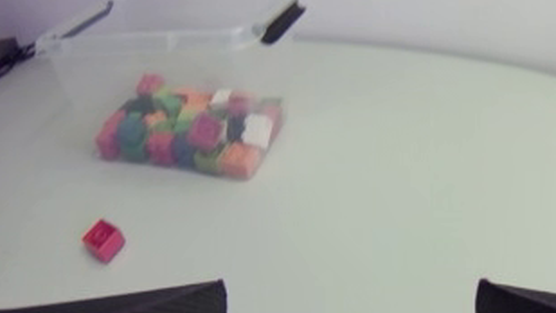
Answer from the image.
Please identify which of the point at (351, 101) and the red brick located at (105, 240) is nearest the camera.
the red brick located at (105, 240)
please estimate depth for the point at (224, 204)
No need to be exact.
424 millimetres
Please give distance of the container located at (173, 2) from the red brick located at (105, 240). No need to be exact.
318 millimetres
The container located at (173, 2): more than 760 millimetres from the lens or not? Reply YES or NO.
NO
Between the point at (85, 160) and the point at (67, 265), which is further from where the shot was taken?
the point at (85, 160)
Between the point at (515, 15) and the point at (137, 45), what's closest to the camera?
the point at (137, 45)
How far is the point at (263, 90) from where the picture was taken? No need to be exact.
421 millimetres
